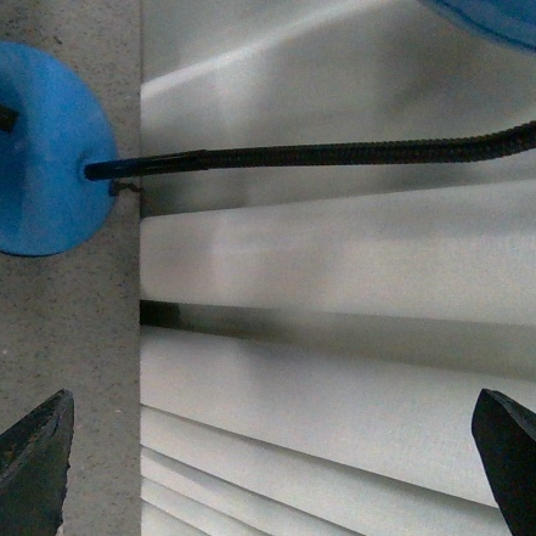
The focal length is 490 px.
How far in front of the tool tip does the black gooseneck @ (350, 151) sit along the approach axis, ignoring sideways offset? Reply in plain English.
It's 14.3 cm.
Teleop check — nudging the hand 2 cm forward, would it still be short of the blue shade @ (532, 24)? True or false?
True
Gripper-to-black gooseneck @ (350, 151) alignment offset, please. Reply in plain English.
4.6 cm right and 1.9 cm up in the gripper's own frame.
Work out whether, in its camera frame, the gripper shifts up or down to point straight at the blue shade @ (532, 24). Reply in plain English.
Go up to aim at the blue shade @ (532, 24).
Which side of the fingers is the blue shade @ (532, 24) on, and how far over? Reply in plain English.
It comes to 6.1 cm right.
